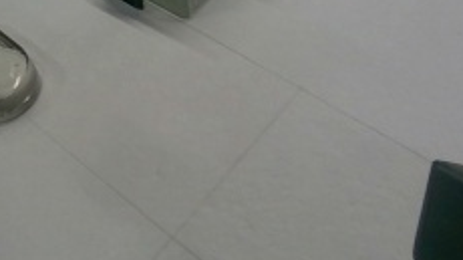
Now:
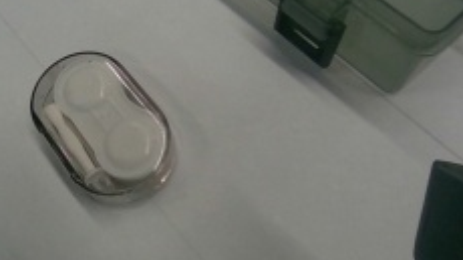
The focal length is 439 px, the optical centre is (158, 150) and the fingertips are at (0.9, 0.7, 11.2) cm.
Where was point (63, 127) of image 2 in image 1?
out of view
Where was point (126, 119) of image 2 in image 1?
out of view
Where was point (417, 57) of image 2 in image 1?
out of view
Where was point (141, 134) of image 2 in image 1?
[9, 65]
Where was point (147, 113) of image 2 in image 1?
[12, 51]
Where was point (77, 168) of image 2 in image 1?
out of view
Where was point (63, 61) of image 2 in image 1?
out of view
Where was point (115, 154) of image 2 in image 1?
out of view
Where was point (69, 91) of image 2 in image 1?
out of view
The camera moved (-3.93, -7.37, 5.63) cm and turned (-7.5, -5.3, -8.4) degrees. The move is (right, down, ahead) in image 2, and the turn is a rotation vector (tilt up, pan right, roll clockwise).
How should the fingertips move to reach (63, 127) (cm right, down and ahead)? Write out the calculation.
Same point in image 1: out of view, so can't triangulate
Depth by eye ≈ 16.5 cm
Right of the camera = (x - centre x) × depth / focal length = (63 - 158) × 16.5 / 439 = -3.6 cm
Down from the camera = (y - centre y) × depth / focal length = (127 - 150) × 16.5 / 439 = -0.9 cm
From the fingertips = (right, down, depth) - fingertips = (-3.6, -0.9, 16.5) - (0.9, 0.7, 11.2) = (-4.5, -1.6, 5.3) cm
Between the fingers? no
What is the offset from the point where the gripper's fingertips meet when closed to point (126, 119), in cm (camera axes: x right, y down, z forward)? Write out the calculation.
Same point in image 1: out of view, so can't triangulate
Depth by eye ≈ 16.1 cm
Right of the camera = (x - centre x) × depth / focal length = (126 - 158) × 16.1 / 439 = -1.2 cm
Down from the camera = (y - centre y) × depth / focal length = (119 - 150) × 16.1 / 439 = -1.1 cm
From the fingertips = (right, down, depth) - fingertips = (-1.2, -1.1, 16.1) - (0.9, 0.7, 11.2) = (-2.1, -1.8, 4.9) cm
Between the fingers? no
